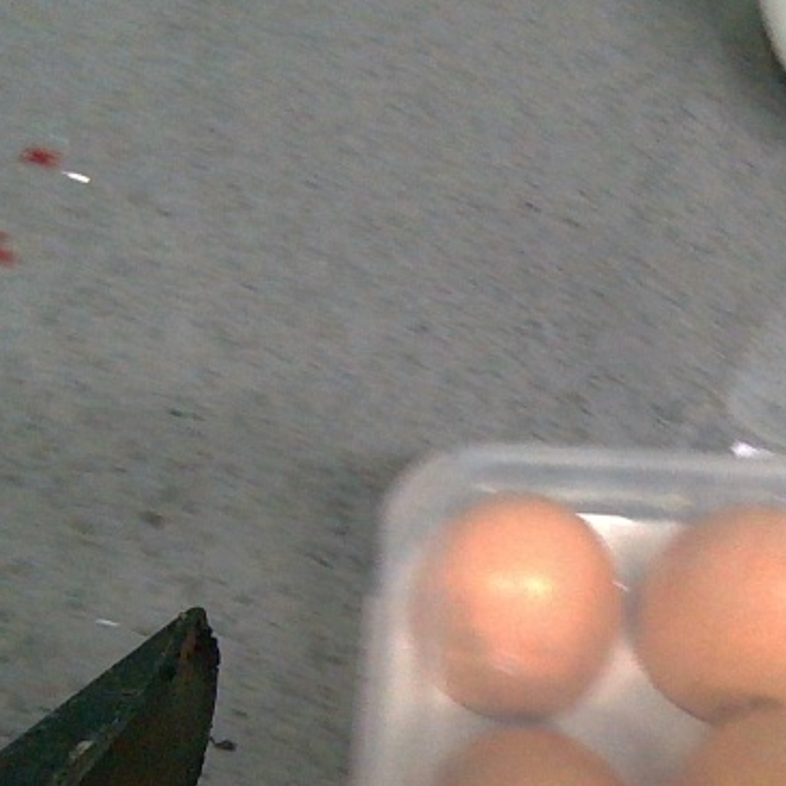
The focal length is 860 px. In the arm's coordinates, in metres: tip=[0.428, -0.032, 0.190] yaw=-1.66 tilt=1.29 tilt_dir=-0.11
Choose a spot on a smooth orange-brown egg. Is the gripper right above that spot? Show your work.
Smooth orange-brown egg: pixel (516, 593)
Where the gripper would land: (522, 777)
Gap right in the image ≈ -0.001 m
Gap up in the image ≈ 0.030 m
Image right, in the arm's axes = (cos(yaw), sin(yaw)) = (cos(-1.66), sin(-1.66)) = (-0.089, -0.996)
Image up, in the arm's axes = (-sin(yaw), cos(yaw)) = (0.996, -0.089)
Move = gap right × image right + gap up × image up = -0.001 × (-0.089, -0.996) + 0.030 × (0.996, -0.089) = (0.030, -0.002) m
Target = tip + move = (0.428, -0.032) + (0.030, -0.002) = (0.458, -0.034) m
Length of the move = √(0.030² + (-0.002)²) = 0.030 m
Lined up (within 0.02 m)? 0.030 ≥ 0.02, so no
